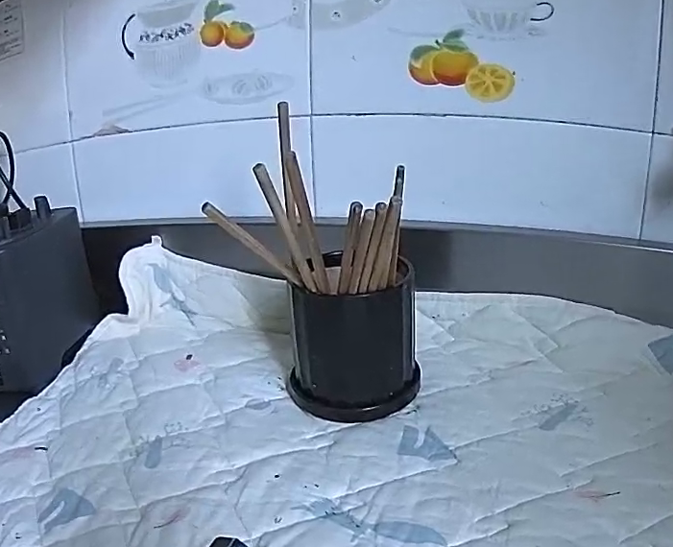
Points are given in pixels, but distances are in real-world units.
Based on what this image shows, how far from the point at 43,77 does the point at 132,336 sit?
36.4 centimetres

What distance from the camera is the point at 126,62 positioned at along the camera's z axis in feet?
2.074

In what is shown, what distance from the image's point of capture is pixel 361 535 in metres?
0.345

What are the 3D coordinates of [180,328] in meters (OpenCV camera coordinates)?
(-0.178, 0.057, 0.649)

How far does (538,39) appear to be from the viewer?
1.619ft

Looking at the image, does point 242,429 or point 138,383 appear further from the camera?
point 138,383

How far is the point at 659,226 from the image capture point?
20.14 inches

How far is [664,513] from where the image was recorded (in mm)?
326

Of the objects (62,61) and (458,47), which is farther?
(62,61)

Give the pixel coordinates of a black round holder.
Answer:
(351, 343)

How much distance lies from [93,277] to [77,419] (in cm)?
24.1

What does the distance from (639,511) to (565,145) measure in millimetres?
340

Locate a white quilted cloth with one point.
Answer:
(455, 515)

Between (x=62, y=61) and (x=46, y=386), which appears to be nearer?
(x=46, y=386)

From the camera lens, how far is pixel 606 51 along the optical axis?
47.5 cm

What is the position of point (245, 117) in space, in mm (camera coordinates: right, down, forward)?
(-101, -167, 612)

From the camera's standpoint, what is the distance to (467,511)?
0.358m

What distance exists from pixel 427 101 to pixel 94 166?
16.40 inches

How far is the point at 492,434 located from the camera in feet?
1.423
